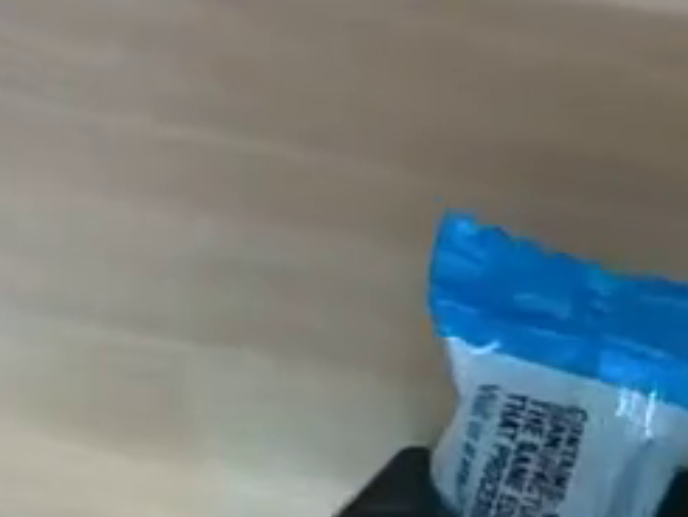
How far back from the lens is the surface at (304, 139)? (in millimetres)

89

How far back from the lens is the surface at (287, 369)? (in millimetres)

102

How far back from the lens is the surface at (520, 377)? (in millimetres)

79

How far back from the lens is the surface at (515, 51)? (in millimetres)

80

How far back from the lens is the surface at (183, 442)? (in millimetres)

112

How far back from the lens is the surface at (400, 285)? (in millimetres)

94

